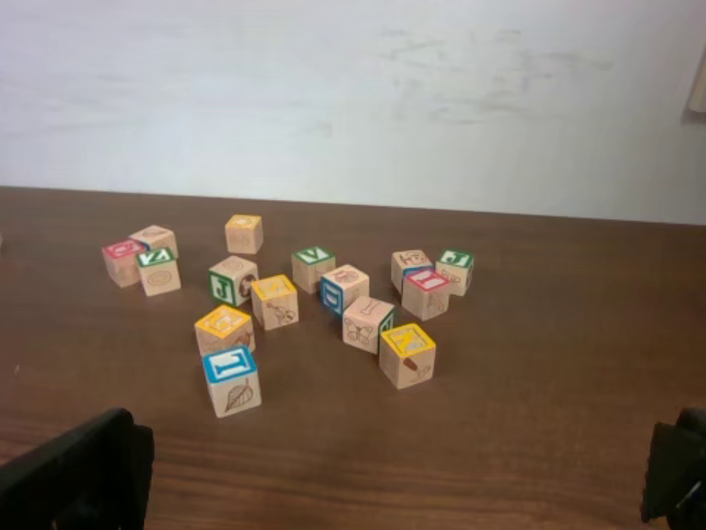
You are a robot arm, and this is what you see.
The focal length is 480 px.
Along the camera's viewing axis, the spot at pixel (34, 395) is 33.4 cm out.
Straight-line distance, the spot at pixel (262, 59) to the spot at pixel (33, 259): 32.3 cm.
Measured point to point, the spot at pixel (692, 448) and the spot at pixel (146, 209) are 61.9 cm apart.
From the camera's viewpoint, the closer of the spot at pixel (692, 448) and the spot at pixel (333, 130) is the spot at pixel (692, 448).
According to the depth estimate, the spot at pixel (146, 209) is 60.2 cm from the camera.
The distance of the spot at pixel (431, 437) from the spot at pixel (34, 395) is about 27.0 cm.
